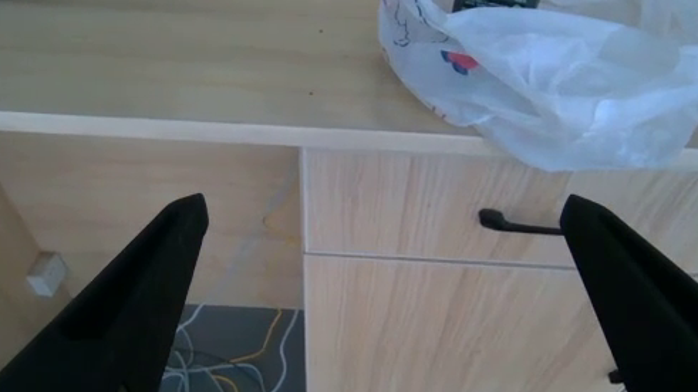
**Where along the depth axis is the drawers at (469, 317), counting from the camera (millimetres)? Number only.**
513

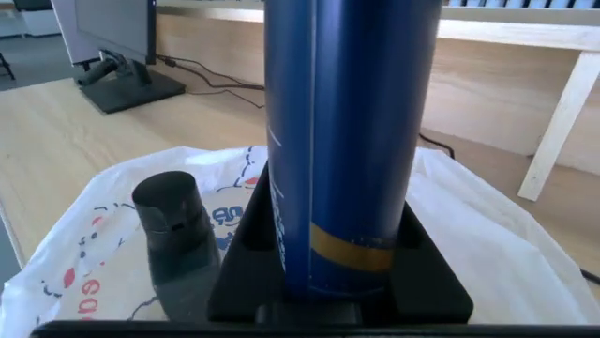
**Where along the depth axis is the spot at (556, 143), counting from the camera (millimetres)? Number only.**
318

